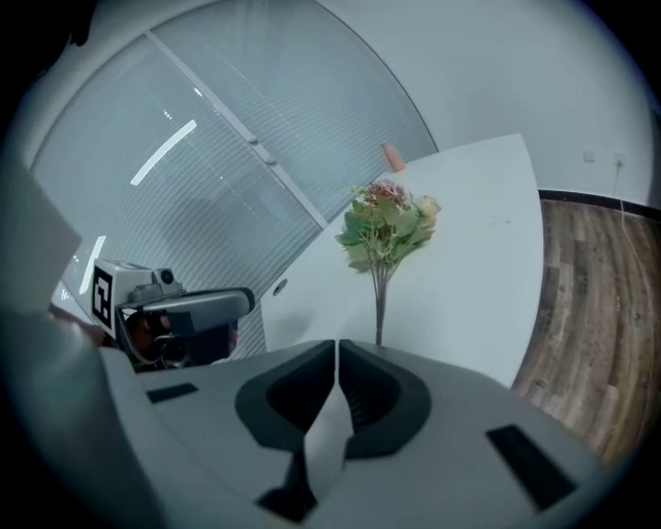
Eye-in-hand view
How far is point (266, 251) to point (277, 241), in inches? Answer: 2.2 inches
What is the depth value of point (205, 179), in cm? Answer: It's 42.2 centimetres away.
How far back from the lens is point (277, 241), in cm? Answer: The camera is 57.9 centimetres from point (277, 241).
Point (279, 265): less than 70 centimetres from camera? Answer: Yes.
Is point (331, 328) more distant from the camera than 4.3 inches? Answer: Yes.
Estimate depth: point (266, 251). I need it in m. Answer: About 0.567 metres.
